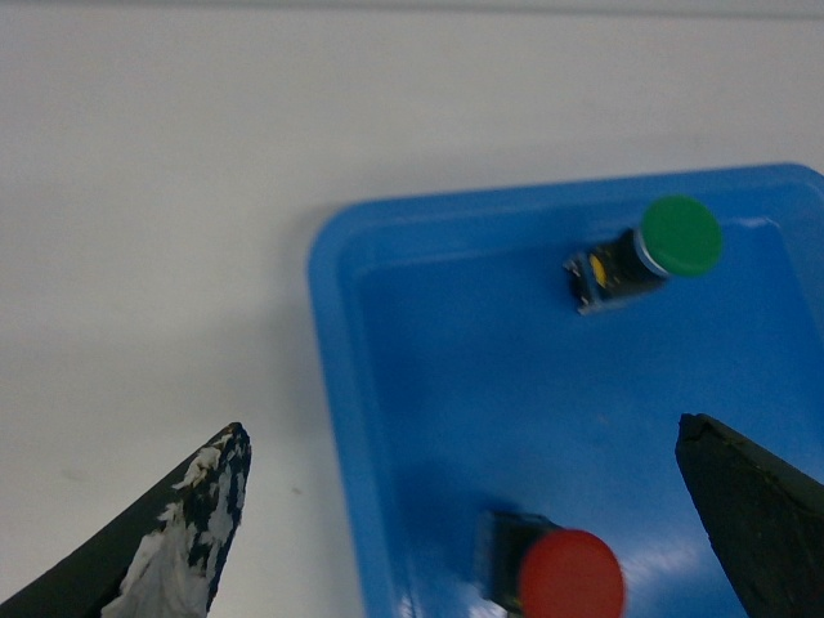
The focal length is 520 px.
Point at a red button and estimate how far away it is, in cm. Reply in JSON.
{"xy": [571, 572], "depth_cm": 17.3}
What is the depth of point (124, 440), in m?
0.220
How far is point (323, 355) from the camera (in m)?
0.219
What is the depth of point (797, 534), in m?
0.075
